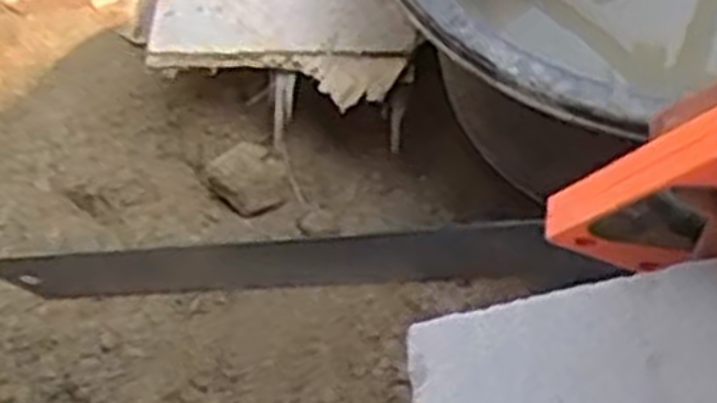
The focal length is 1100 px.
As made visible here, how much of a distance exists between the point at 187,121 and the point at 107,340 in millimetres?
223

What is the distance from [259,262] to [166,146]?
0.461 metres

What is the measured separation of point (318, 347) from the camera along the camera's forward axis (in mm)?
873

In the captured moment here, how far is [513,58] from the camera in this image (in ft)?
2.342

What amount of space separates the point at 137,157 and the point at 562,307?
63.0cm

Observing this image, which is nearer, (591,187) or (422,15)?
(591,187)

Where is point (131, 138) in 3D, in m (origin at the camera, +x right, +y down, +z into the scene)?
(-0.197, -0.055, 1.019)

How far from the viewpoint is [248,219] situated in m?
0.956

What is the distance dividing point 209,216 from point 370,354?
198mm

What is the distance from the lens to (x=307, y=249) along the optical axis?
0.558 m

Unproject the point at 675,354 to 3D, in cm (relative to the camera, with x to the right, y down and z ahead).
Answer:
(12.5, 6.1, 41.8)

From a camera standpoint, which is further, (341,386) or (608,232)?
(341,386)

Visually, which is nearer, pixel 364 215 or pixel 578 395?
pixel 578 395

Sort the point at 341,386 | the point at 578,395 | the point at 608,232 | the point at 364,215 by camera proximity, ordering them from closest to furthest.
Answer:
the point at 578,395 < the point at 608,232 < the point at 341,386 < the point at 364,215

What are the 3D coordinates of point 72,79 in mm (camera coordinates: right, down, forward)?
(-256, -110, 1061)

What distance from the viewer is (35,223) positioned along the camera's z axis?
975 millimetres

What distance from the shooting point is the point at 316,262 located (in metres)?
0.563

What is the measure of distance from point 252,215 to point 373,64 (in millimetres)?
164

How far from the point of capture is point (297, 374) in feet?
2.834

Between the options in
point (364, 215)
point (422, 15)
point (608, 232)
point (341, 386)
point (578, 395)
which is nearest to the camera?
point (578, 395)

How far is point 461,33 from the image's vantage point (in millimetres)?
729

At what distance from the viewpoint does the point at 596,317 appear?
442 millimetres

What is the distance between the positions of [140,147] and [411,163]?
24.3 centimetres
